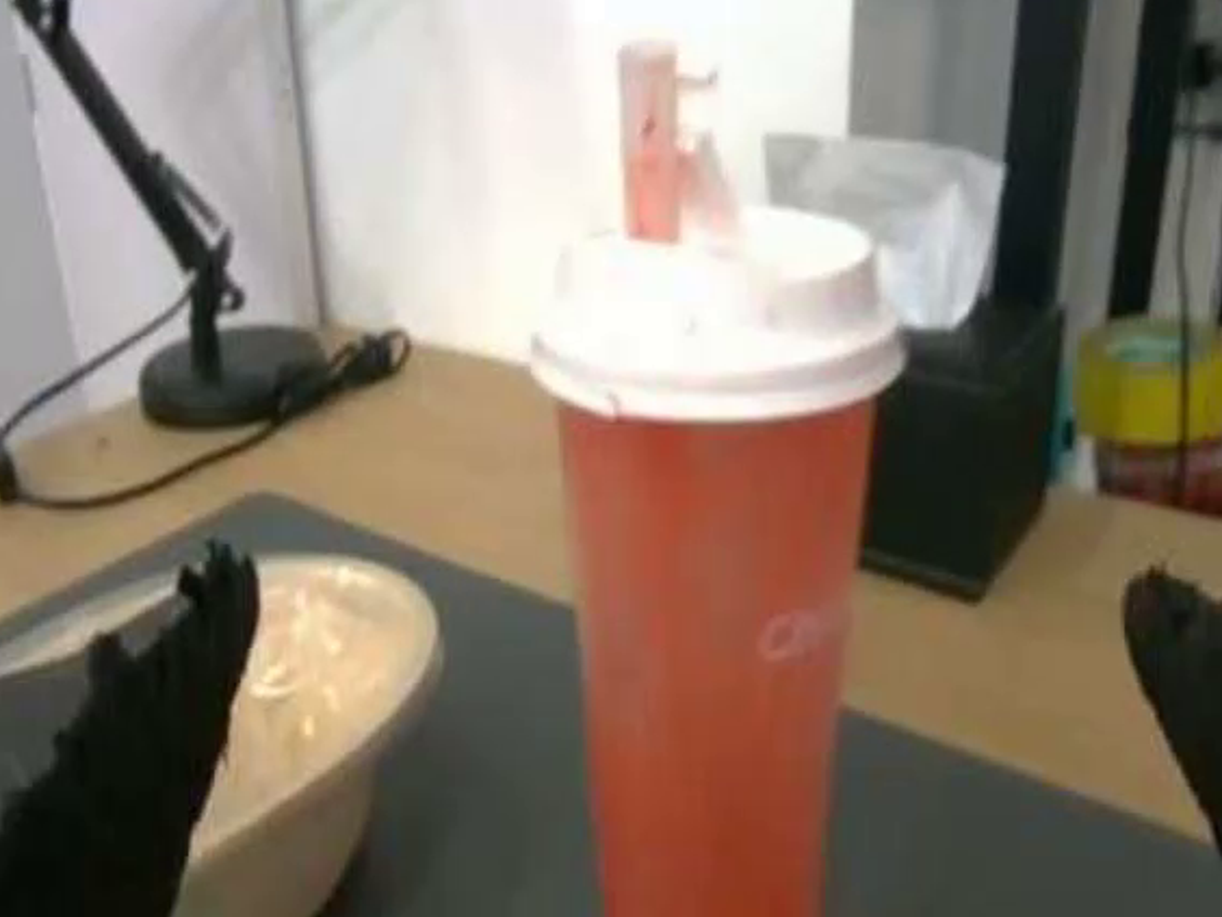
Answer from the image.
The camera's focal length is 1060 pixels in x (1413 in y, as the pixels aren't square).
Operator: What's your best estimate of how long the white lid is? Report lengths in m. Roughly is fine.
Robot: 0.08
Operator: I need to know which of the large white bowl and the white lid is farther from the camera.
Robot: large white bowl
